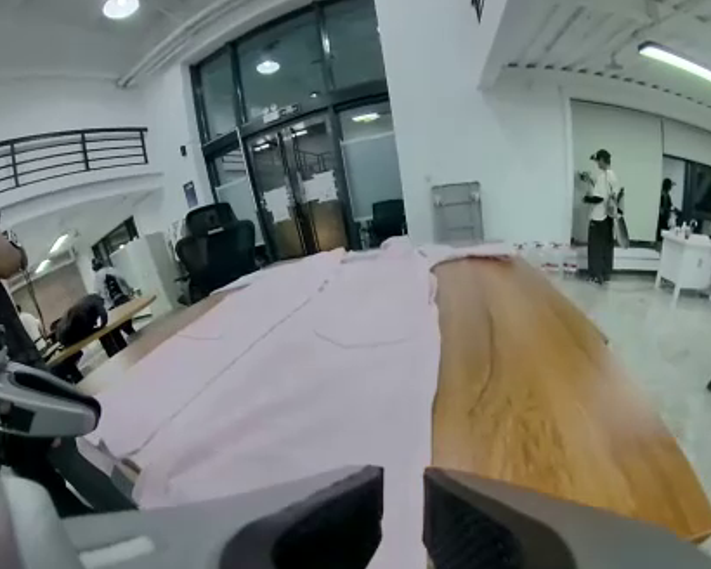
the camera and the hem at (x=311, y=354) less than 100 millimetres apart?
A. No
B. Yes
A. No
Of the surface at (x=554, y=186) and the surface at (x=613, y=229), which sits deeper in the scene?
A. the surface at (x=613, y=229)
B. the surface at (x=554, y=186)
B. the surface at (x=554, y=186)
Which is the far one, the surface at (x=224, y=436) or the surface at (x=573, y=441)?
A. the surface at (x=573, y=441)
B. the surface at (x=224, y=436)
B. the surface at (x=224, y=436)
Which one is more distant from the lens: the surface at (x=616, y=467) or the surface at (x=534, y=392)?
A. the surface at (x=534, y=392)
B. the surface at (x=616, y=467)
A. the surface at (x=534, y=392)
How far from the camera would you say the surface at (x=434, y=99) is?
A. 3167 millimetres
B. 6102 millimetres
A. 3167 millimetres
Roughly how far is the surface at (x=613, y=229) from the hem at (x=311, y=354) in the actual scene?
A. 7774 millimetres
B. 4078 millimetres
C. 14817 millimetres
B. 4078 millimetres
distance from the surface at (x=573, y=441) to the surface at (x=616, y=467)?
A. 10 millimetres
B. 39 millimetres
C. 19 millimetres
B. 39 millimetres
